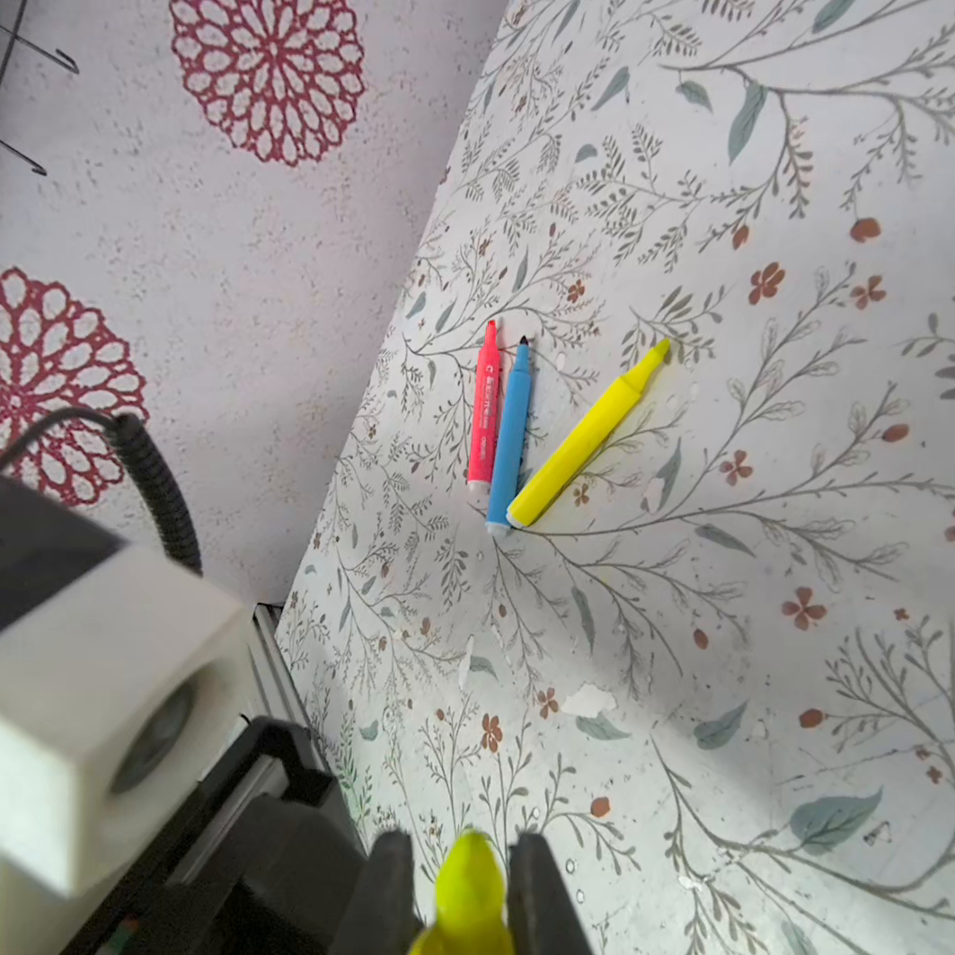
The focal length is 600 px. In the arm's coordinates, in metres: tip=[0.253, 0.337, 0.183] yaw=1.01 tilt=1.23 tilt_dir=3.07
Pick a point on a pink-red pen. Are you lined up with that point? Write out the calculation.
Pink-red pen: at (483, 411)
Where the gripper would land if lowered vertically: (456, 867)
Gap right in the picture: about -0.153 m (measured parallel to the ground, though from here the point appears right of the landing spot)
Gap up in the picture: about 0.253 m
Picture right, in the arm's axes = (cos(yaw), sin(yaw)) = (cos(1.01), sin(1.01)) = (0.532, 0.847)
Picture up, in the arm's axes = (-sin(yaw), cos(yaw)) = (-0.847, 0.532)
Move = gap right * picture right + gap up * picture up = -0.153 * (0.532, 0.847) + 0.253 * (-0.847, 0.532) = (-0.296, 0.005) m
Target = tip + move = (0.253, 0.337) + (-0.296, 0.005) = (-0.043, 0.342) m
Length of the move = sqrt((-0.296)^2 + 0.005^2) = 0.296 m
Lined up (within 0.02 m)? 0.296 >= 0.02, so no
